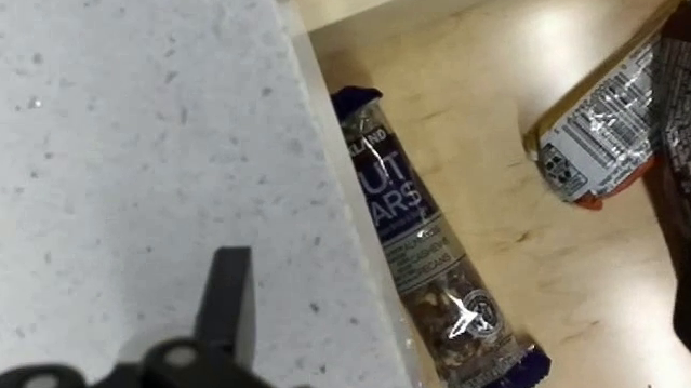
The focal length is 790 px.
Can you see whether the point at (67, 132) or the point at (632, 45) is farther from the camera?

point at (632, 45)

Can you measure the point at (616, 286) to the nut bar at pixel (435, 258), in inches? Digits only.

3.2

whats closer to the camera the point at (616, 286) or the point at (377, 267)

point at (377, 267)

